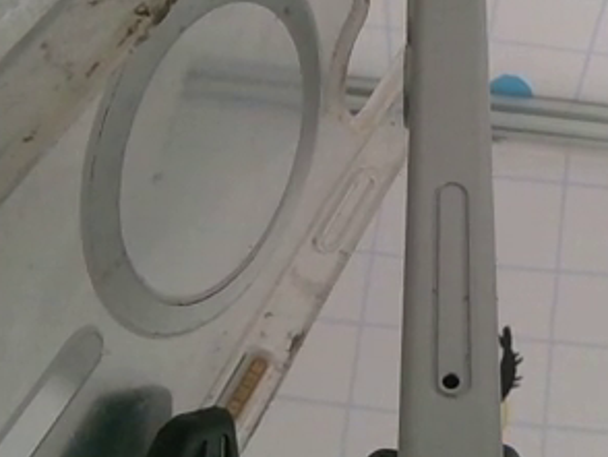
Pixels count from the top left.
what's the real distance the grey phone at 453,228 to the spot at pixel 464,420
0.8 in.
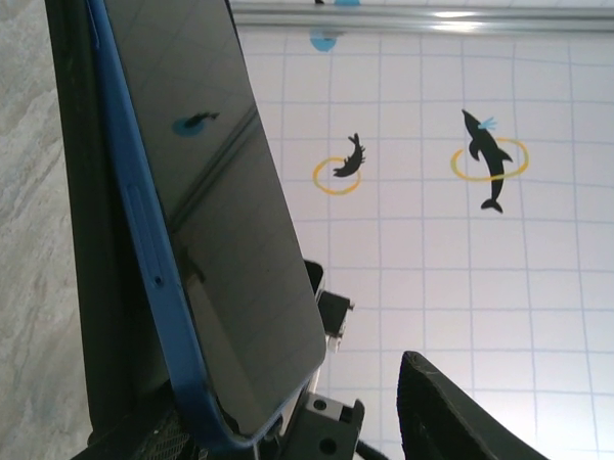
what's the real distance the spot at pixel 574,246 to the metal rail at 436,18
18.2 in.
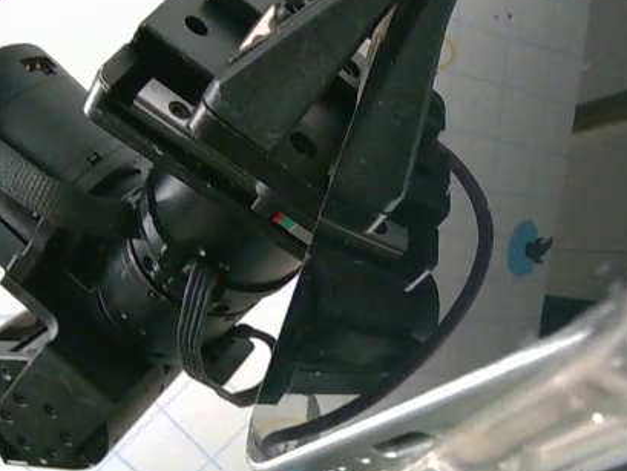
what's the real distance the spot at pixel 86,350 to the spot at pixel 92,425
1.1 in.
